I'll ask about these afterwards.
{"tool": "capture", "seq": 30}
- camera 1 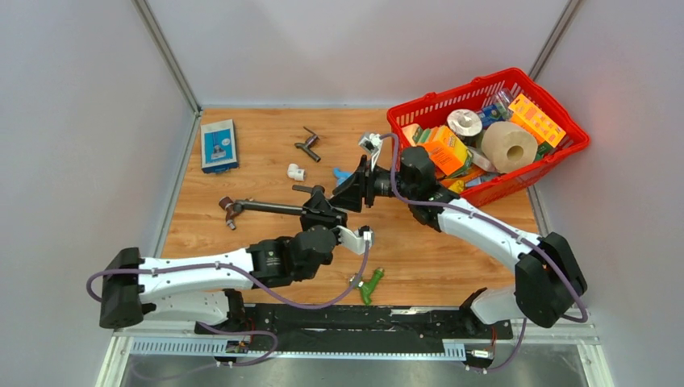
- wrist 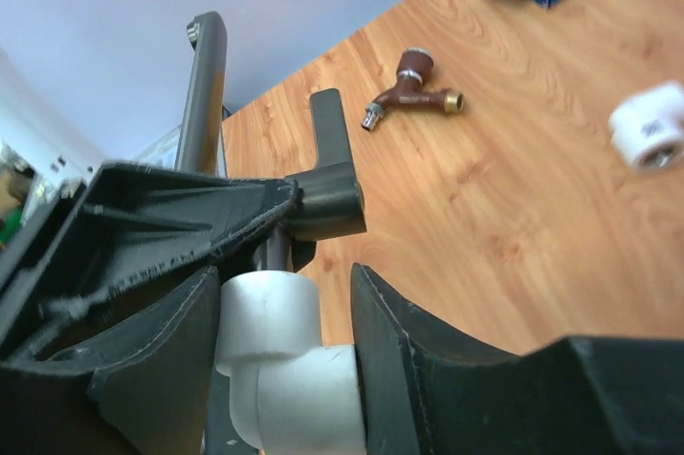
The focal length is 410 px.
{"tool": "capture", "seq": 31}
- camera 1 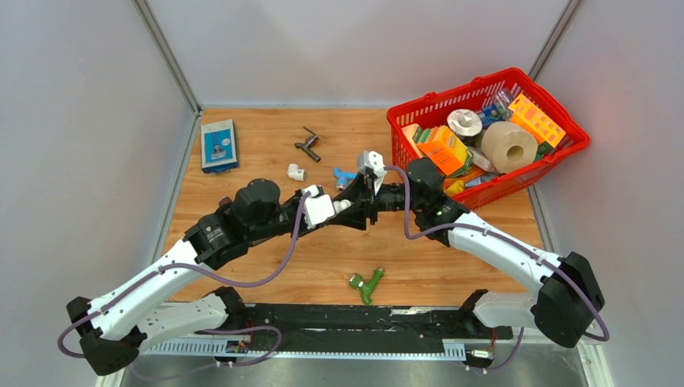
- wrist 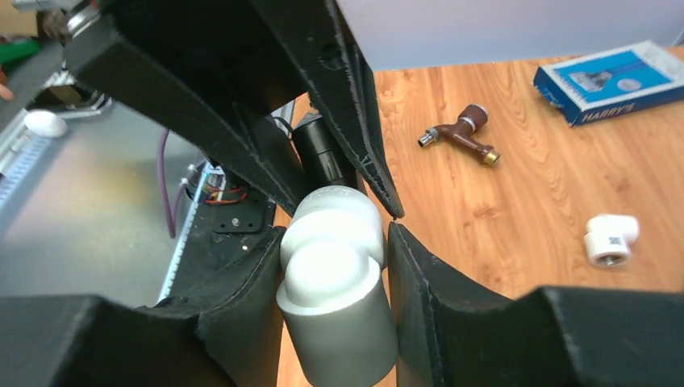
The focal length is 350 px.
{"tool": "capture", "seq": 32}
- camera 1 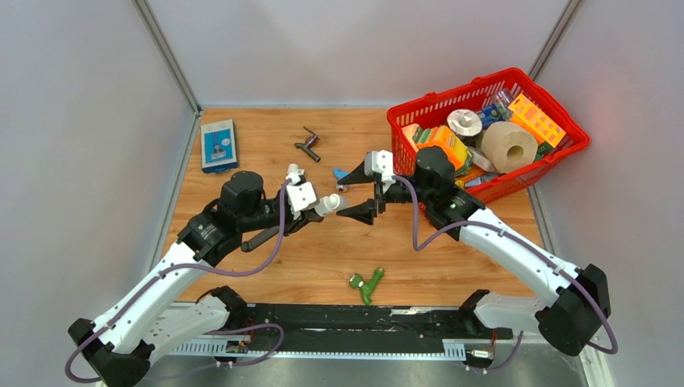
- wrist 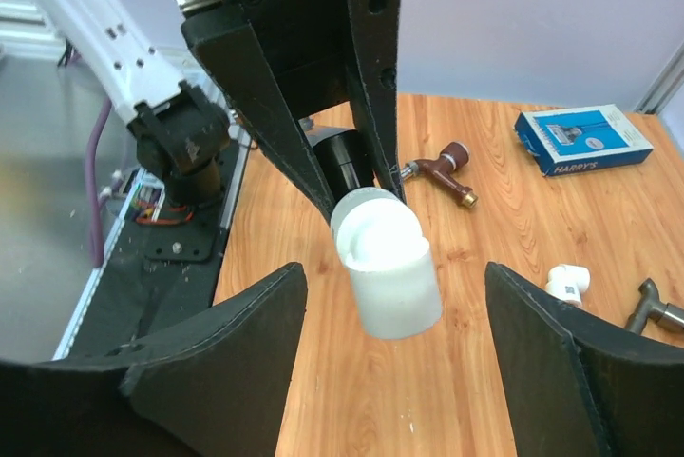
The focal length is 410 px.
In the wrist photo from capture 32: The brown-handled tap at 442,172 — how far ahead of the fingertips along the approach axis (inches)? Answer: I'd say 13.4 inches.
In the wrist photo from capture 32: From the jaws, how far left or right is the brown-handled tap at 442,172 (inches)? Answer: Roughly 2.6 inches right.
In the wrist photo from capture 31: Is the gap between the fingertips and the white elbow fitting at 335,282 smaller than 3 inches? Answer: yes
